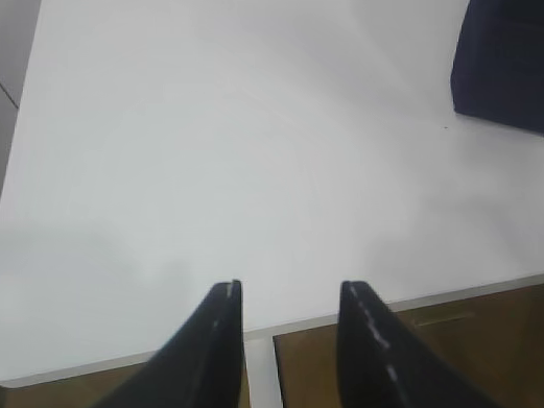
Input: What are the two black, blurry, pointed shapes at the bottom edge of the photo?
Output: The gripper's fingers
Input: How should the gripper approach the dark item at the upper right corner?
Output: Move toward the upper right until the whole item is in view, then grasp it gently.
Input: So how far away from us is pixel (134,23) in this picture? Roughly is fine.
Output: about 607 millimetres
Input: What's the depth of pixel (352,396) in this frame? Roughly is fine.
Output: about 102 millimetres
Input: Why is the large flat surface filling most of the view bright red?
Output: It isn't red; it's white.
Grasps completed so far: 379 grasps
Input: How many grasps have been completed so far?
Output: 379 grasps
